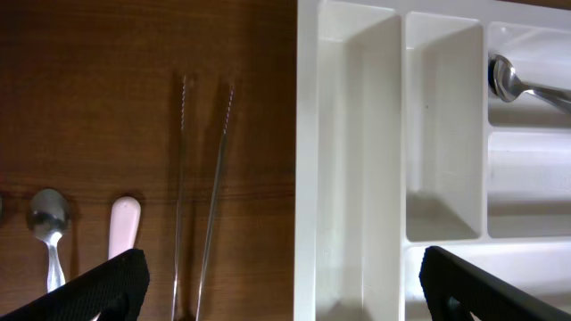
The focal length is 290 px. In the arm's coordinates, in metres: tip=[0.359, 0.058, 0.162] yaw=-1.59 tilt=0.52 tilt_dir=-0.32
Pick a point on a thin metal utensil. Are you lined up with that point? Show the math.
Thin metal utensil: pixel (230, 99)
Where the gripper would land: (252, 205)
Offset right in the picture ≈ -0.021 m
Offset up in the picture ≈ 0.097 m
Picture right, in the arm's axes = (cos(yaw), sin(yaw)) = (cos(-1.59), sin(-1.59)) = (-0.019, -1.000)
Picture up, in the arm's axes = (-sin(yaw), cos(yaw)) = (1.000, -0.019)
Move = offset right · picture right + offset up · picture up = -0.021 · (-0.019, -1.000) + 0.097 · (1.000, -0.019) = (0.097, 0.019) m
New position = tip + move = (0.359, 0.058) + (0.097, 0.019) = (0.456, 0.077) m
Distance to move = √(0.097² + 0.019²) = 0.099 m
Lined up (within 0.02 m)? 0.099 ≥ 0.02, so no
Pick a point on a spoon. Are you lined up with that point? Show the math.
Spoon: pixel (48, 215)
Where the gripper would land: (252, 205)
Offset right in the picture ≈ -0.163 m
Offset up in the picture ≈ -0.007 m
Picture right, in the arm's axes = (cos(yaw), sin(yaw)) = (cos(-1.59), sin(-1.59)) = (-0.019, -1.000)
Picture up, in the arm's axes = (-sin(yaw), cos(yaw)) = (1.000, -0.019)
Move = offset right · picture right + offset up · picture up = -0.163 · (-0.019, -1.000) + (-0.007) · (1.000, -0.019) = (-0.004, 0.163) m
New position = tip + move = (0.359, 0.058) + (-0.004, 0.163) = (0.355, 0.221) m
Distance to move = √((-0.004)² + 0.163²) = 0.163 m
Lined up (within 0.02 m)? 0.163 ≥ 0.02, so no
